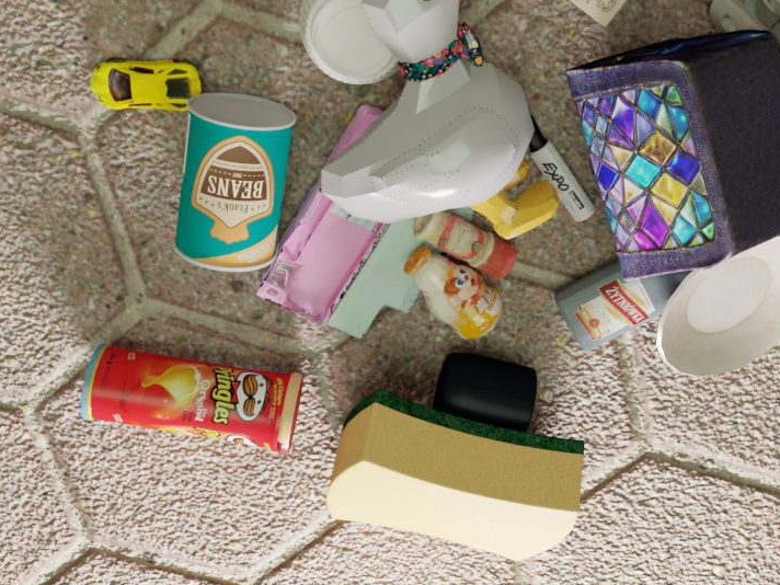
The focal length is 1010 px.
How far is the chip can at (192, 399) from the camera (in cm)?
106.1
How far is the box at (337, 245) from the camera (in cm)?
102.2
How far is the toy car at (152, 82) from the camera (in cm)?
95.8
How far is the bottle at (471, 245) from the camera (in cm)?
100.9
